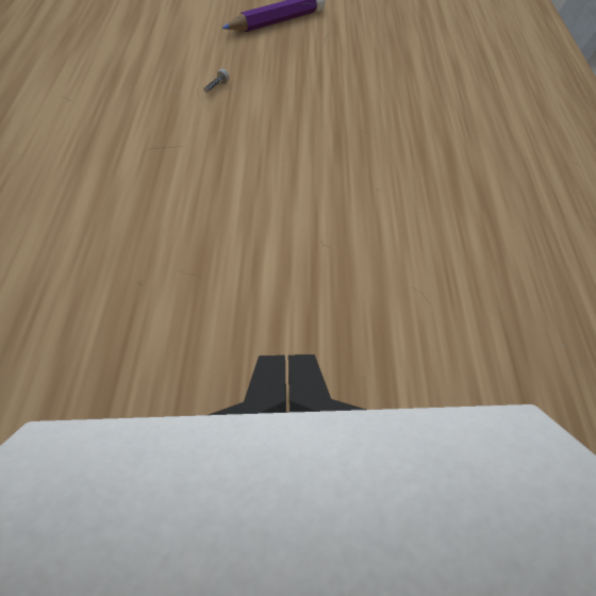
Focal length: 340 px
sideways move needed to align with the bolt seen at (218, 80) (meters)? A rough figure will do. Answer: 0.04 m left.
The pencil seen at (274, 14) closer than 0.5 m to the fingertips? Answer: Yep.
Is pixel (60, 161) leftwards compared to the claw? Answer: Yep.
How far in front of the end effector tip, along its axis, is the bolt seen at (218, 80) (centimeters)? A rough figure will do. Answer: Approx. 13 cm.
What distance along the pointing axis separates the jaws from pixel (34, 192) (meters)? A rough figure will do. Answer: Approx. 0.07 m.
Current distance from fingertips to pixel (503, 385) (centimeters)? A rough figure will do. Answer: Approx. 10 cm.
